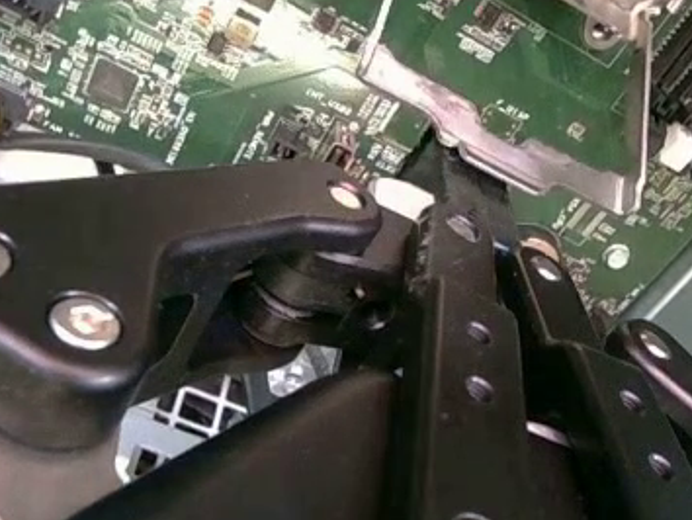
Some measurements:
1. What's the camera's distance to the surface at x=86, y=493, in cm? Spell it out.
seven centimetres
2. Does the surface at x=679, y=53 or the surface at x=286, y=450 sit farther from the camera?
the surface at x=679, y=53
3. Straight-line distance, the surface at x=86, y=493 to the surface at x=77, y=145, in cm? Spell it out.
fifteen centimetres
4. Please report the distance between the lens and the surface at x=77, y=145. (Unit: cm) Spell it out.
twenty centimetres
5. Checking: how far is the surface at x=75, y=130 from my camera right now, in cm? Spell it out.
twenty-one centimetres
